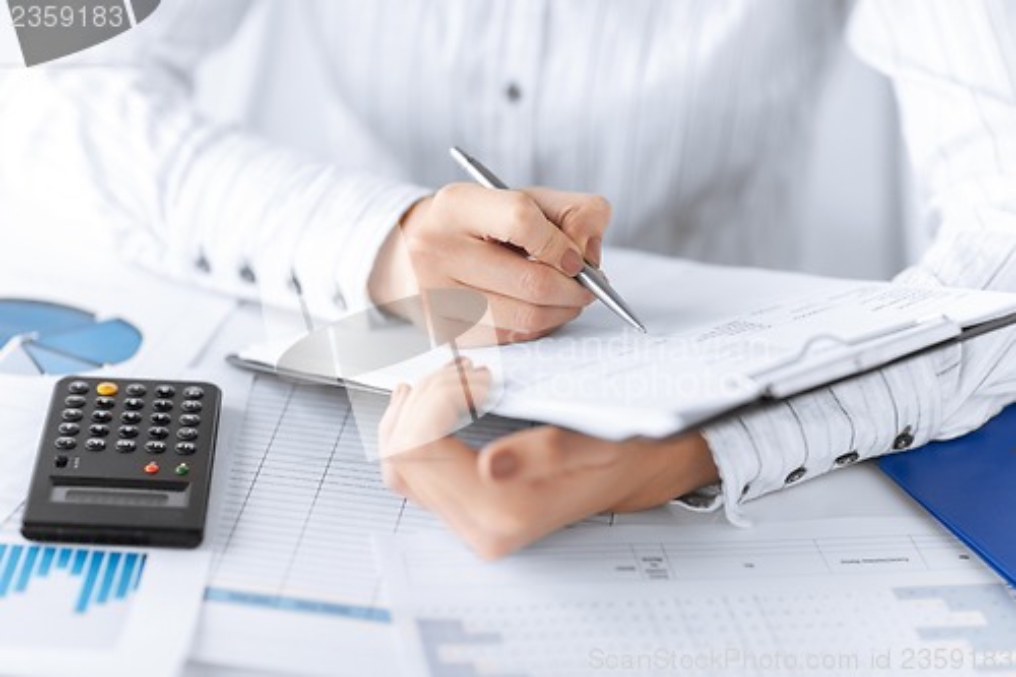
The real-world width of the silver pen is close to 10 mm.
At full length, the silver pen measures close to 141 mm.
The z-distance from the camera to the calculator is 923 mm.
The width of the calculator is 93 mm.
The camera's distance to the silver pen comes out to 1006 mm.
